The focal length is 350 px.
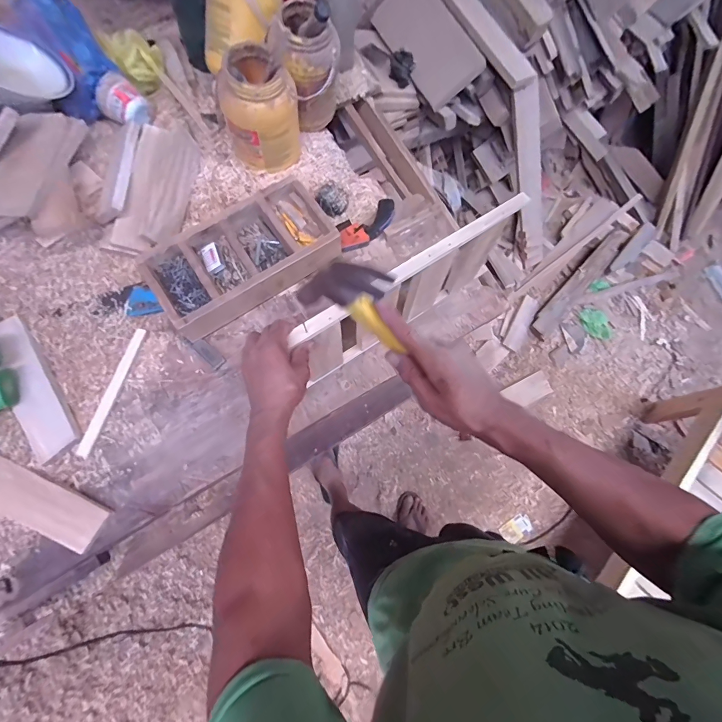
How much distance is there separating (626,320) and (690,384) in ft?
1.424

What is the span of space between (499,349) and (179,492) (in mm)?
1296

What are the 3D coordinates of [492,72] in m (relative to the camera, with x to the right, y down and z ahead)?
(0.422, -0.926, 1.124)

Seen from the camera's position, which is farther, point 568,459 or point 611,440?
point 611,440

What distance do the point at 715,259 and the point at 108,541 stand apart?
9.348 ft

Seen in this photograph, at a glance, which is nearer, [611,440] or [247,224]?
[247,224]

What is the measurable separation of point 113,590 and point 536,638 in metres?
1.173

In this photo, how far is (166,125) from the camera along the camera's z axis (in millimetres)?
840

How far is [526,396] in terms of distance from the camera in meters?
1.499

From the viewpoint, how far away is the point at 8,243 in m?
0.709

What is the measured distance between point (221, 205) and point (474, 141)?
1.183 meters

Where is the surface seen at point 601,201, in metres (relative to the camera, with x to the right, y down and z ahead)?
(1.164, -0.770, 1.697)

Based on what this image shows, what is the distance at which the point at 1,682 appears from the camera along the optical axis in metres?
0.730

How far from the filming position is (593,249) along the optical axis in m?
1.661

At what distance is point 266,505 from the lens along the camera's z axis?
363 mm

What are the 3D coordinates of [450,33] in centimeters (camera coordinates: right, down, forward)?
(29.8, -108.4, 116.1)

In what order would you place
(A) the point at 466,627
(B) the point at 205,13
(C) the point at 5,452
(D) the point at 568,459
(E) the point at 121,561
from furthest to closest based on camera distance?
(E) the point at 121,561 > (B) the point at 205,13 > (C) the point at 5,452 > (D) the point at 568,459 > (A) the point at 466,627

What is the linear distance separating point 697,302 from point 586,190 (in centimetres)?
81.0

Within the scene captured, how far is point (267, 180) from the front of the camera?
2.799ft

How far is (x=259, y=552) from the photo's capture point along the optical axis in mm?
327

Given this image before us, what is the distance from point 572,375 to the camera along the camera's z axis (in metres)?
1.565

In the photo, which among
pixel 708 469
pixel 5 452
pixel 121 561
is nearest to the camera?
pixel 5 452
